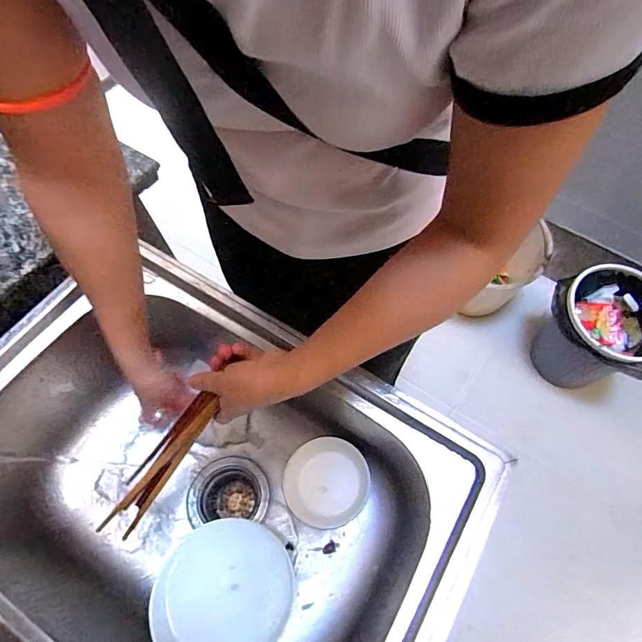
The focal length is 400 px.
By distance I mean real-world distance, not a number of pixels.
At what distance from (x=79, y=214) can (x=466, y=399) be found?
44.60 inches

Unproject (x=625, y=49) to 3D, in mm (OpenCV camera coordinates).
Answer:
(133, -117, 175)

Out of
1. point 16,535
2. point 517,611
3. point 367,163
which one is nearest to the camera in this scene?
point 367,163

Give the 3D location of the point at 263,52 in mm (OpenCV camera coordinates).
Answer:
(-26, -127, 206)

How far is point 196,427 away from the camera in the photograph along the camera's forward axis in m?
0.413

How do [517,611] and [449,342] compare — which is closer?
[517,611]

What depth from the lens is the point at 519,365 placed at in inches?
47.20

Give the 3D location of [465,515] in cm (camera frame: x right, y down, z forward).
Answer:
(14.1, 18.9, 36.8)

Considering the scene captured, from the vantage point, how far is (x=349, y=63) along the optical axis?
0.194m

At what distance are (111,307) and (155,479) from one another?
18.5cm

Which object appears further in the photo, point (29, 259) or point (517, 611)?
point (517, 611)

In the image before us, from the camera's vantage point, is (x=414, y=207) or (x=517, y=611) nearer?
(x=414, y=207)

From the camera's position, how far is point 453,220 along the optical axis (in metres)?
0.287

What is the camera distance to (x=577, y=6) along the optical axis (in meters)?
0.158

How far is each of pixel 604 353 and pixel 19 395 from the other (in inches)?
41.77

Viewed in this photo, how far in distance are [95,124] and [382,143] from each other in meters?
0.217

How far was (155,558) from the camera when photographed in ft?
1.671

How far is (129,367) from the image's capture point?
0.474 m

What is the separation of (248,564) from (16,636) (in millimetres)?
215

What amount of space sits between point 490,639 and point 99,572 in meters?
0.951

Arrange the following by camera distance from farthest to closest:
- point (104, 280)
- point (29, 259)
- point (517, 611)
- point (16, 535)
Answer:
point (517, 611) → point (29, 259) → point (16, 535) → point (104, 280)

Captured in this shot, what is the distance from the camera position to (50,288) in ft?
1.610

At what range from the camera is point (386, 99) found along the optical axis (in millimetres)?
223
